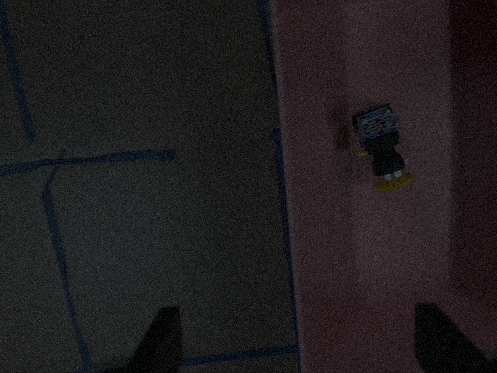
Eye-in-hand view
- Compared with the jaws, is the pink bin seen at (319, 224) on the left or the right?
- right
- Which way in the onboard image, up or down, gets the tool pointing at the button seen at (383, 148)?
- up
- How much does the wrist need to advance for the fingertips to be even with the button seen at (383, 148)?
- 7.7 in
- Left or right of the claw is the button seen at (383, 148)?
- right
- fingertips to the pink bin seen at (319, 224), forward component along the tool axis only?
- 9.1 in
